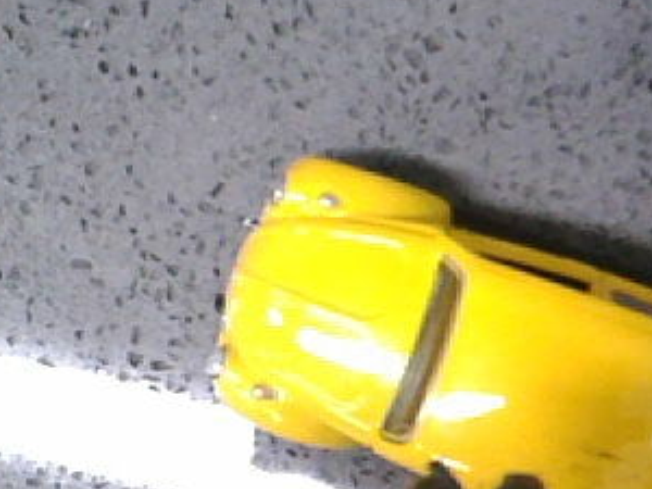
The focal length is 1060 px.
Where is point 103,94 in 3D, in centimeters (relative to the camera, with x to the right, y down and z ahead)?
(-4.1, -2.8, 20.8)

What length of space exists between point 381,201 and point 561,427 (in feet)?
0.16

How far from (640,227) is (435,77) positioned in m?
0.05

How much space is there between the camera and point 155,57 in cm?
20.7

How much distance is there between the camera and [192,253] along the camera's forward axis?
0.20 meters

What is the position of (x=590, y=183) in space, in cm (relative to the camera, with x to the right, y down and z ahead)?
(4.9, -1.1, 19.3)

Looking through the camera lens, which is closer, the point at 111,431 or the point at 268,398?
the point at 268,398

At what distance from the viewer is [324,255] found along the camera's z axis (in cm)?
17.9

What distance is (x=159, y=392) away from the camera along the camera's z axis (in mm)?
205

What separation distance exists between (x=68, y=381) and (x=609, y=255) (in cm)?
10.4

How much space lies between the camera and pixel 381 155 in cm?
20.0

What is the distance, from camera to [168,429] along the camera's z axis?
20.5 cm

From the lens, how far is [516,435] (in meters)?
0.16

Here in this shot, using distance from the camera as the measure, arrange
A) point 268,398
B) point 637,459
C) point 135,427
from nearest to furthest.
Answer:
point 637,459 → point 268,398 → point 135,427

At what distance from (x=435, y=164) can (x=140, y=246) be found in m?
0.06

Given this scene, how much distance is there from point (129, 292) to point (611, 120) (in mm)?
96

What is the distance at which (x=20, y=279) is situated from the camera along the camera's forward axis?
0.21 meters

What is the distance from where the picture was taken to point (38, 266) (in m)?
0.21

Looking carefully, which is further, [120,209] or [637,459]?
[120,209]

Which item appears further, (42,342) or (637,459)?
(42,342)

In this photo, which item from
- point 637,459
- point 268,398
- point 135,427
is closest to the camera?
point 637,459

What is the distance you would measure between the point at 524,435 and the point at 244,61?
0.292ft

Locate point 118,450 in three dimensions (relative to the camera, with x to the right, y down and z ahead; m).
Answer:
(-0.038, 0.039, 0.206)
